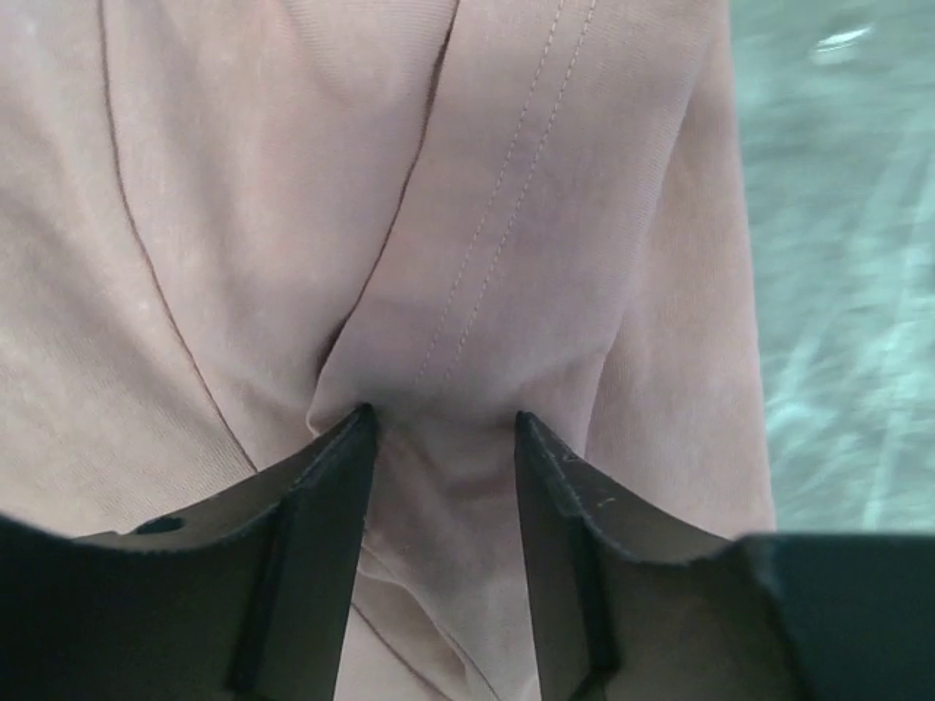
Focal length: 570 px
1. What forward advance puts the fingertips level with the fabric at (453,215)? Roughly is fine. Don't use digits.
Three centimetres.
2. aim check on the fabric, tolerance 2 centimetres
No.
